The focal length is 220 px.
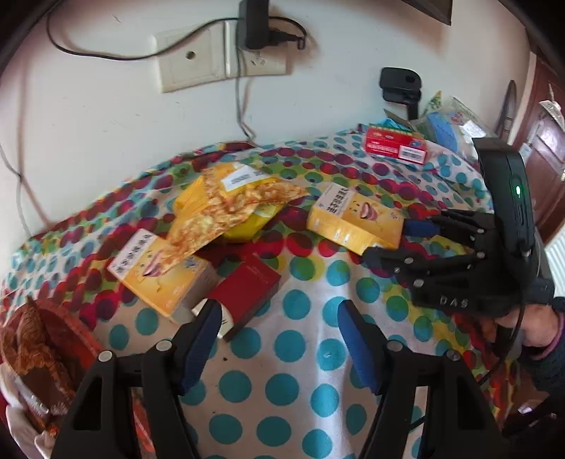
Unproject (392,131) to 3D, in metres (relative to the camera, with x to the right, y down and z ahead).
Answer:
(0.206, -0.204, 0.313)

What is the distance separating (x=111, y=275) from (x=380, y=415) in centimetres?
24.0

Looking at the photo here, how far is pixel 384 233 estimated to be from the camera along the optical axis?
0.577 feet

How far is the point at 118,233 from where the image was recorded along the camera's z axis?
195 mm

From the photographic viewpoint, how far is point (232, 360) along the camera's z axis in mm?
140

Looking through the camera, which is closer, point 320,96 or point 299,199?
point 299,199

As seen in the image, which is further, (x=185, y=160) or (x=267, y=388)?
(x=185, y=160)

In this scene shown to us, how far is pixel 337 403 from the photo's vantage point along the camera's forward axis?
0.383 ft

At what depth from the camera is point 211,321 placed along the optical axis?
0.096 m

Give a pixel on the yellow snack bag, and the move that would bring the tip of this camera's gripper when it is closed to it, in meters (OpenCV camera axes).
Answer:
[226,208], offset (-0.035, -0.058, 0.011)

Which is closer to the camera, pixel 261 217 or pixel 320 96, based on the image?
pixel 261 217

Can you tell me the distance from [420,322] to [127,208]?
0.347m

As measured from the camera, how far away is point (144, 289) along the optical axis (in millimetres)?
134

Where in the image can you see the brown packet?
(38, 357)

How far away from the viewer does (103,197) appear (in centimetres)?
23.8

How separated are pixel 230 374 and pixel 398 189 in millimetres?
298

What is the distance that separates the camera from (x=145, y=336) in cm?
14.3

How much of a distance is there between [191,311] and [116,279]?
10.5cm

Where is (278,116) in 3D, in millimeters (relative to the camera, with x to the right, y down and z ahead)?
(-1, -199, 297)
